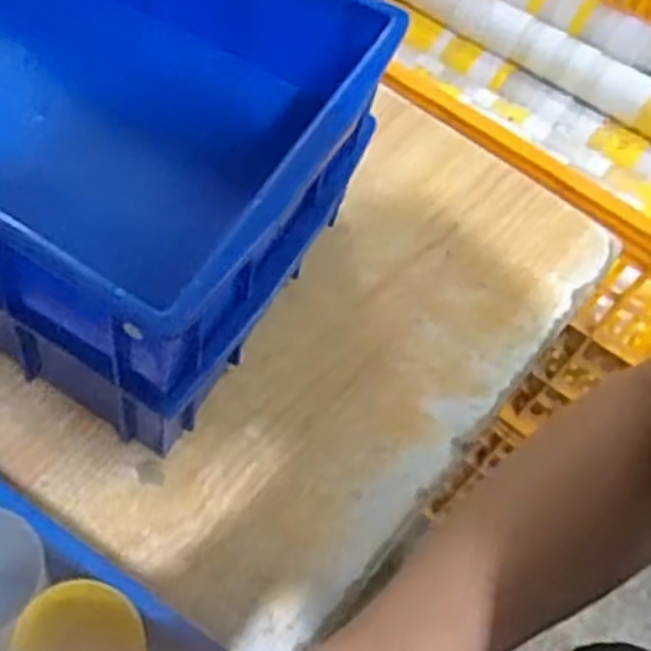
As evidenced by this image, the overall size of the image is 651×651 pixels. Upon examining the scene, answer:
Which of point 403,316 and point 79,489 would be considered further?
point 403,316

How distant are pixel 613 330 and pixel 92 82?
0.552m

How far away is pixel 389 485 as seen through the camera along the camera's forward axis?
0.610 metres

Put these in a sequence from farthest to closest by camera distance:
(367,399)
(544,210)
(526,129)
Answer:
(526,129), (544,210), (367,399)

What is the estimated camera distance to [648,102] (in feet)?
3.653

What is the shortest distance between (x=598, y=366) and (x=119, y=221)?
1.780 ft

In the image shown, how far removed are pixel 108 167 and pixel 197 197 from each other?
0.225 ft

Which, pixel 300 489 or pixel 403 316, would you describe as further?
pixel 403 316

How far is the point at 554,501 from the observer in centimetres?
39.0

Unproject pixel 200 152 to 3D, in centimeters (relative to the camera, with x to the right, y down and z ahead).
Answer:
(-9.1, -12.5, 61.3)

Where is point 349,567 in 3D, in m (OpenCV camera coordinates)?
(0.012, 0.149, 0.575)

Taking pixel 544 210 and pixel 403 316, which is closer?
pixel 403 316

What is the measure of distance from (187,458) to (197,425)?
2.5 cm

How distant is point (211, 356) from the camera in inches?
20.38

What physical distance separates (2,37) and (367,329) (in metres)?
0.352

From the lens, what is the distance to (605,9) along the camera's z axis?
1128mm

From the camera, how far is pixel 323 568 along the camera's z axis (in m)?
0.571

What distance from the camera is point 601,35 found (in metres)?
1.133

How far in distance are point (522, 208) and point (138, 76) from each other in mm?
338

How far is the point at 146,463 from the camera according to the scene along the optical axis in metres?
0.585

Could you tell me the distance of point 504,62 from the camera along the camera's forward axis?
113.7 cm

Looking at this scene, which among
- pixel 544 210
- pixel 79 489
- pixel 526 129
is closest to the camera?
pixel 79 489

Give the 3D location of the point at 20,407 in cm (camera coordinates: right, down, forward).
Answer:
(-21.1, 5.8, 58.9)
